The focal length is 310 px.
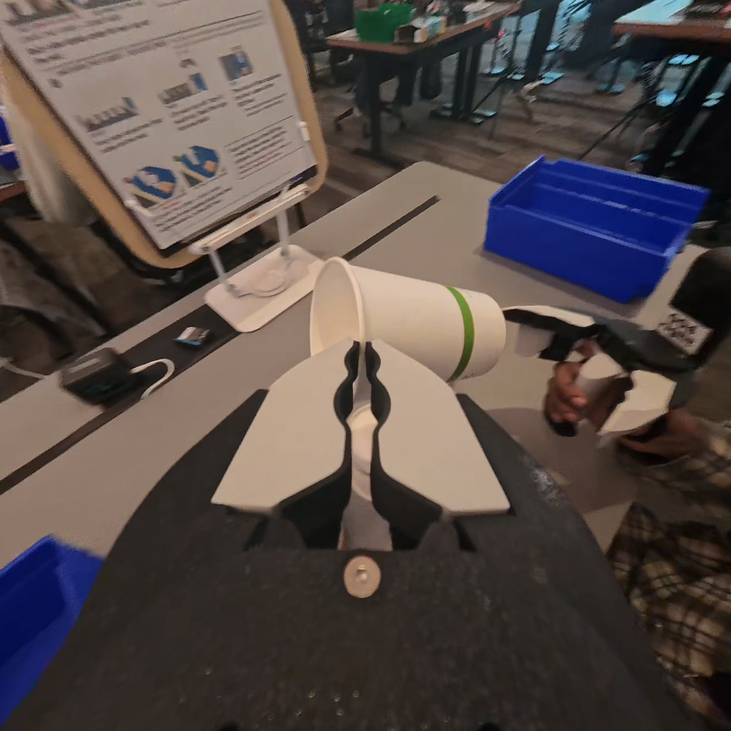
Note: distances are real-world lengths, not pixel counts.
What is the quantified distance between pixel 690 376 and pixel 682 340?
0.127 ft

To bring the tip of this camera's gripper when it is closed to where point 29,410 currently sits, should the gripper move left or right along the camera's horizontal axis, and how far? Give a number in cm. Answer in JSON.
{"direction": "left", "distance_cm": 53.8}

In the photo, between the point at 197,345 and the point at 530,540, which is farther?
the point at 197,345

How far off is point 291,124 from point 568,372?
1.668 feet

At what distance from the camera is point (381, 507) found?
0.248 ft

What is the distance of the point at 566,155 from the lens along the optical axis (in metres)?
2.30

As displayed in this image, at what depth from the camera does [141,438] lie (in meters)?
0.45

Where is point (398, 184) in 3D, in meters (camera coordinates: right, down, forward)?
(0.087, -0.478, 0.812)

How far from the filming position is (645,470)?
0.34 metres

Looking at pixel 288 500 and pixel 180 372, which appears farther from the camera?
pixel 180 372

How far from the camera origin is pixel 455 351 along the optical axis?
0.18 m

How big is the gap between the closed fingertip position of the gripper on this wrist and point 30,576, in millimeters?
400

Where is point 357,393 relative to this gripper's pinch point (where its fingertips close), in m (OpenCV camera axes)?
(-0.003, 0.023, 0.008)

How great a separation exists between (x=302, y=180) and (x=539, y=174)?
49.5 centimetres

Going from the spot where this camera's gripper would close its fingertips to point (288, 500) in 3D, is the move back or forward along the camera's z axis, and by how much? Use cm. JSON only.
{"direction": "back", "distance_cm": 8.0}

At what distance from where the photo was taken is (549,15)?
9.277ft

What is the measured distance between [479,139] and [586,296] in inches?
110.78

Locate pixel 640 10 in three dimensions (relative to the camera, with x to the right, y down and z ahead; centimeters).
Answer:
(109.8, -141.6, 122.5)

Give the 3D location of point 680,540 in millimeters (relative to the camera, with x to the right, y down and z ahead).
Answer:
(414, 229, 402)

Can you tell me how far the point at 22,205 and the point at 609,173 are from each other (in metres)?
3.70

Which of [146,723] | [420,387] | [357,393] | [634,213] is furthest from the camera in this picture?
[634,213]

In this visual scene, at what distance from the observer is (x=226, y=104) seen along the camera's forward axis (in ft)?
1.29

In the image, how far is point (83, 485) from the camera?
0.41 m

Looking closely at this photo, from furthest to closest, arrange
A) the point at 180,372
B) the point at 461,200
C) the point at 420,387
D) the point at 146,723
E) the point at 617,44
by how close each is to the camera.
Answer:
the point at 617,44
the point at 461,200
the point at 180,372
the point at 420,387
the point at 146,723

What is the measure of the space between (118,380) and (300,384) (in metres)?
0.53

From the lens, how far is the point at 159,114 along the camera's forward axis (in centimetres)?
35.3

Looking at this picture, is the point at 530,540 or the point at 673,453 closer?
the point at 530,540
